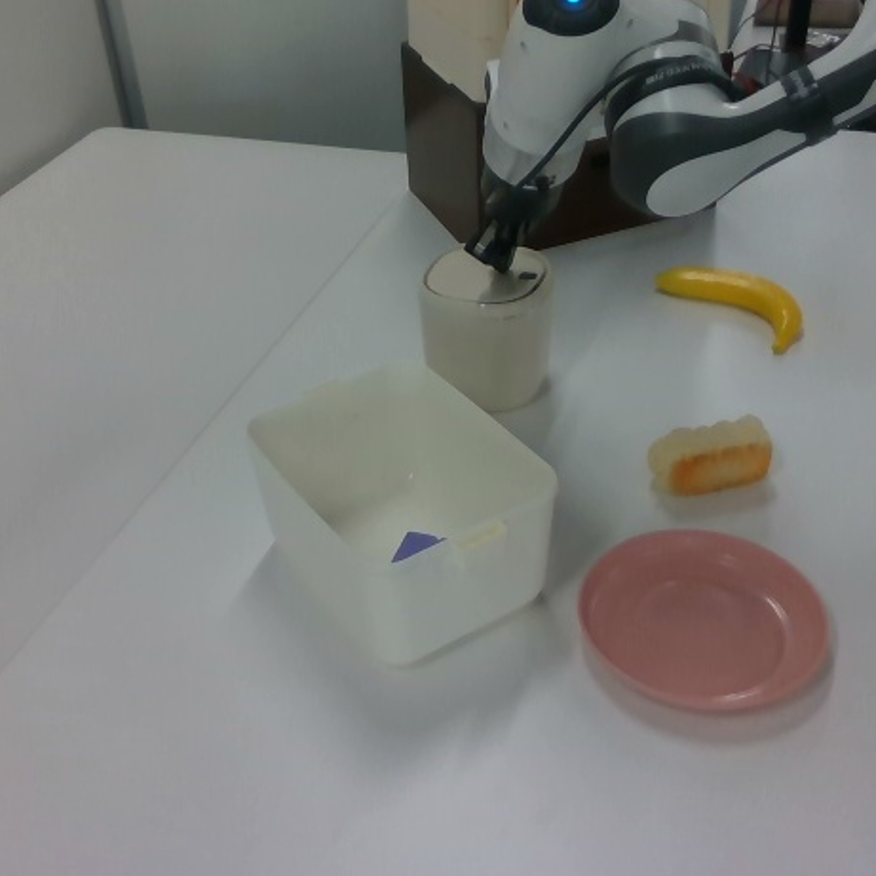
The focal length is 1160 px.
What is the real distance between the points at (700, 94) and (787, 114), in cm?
6.8
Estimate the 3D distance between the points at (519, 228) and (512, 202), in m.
0.06
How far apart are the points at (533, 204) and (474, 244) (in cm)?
7.8
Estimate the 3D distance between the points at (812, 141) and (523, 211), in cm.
26.4
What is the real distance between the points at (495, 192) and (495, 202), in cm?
1.2
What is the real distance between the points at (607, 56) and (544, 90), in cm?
5.3
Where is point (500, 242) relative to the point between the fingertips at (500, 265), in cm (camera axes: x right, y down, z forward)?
-0.4, -1.6, -4.8
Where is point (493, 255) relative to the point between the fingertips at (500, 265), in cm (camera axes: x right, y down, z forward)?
-1.6, 0.4, -9.8
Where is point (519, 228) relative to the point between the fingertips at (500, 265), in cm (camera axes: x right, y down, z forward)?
0.9, -2.0, -10.2
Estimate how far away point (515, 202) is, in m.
1.04
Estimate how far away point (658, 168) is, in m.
0.87
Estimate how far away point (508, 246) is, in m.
1.13
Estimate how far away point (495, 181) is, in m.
1.03
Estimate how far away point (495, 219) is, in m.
1.07
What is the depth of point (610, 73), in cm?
91.8
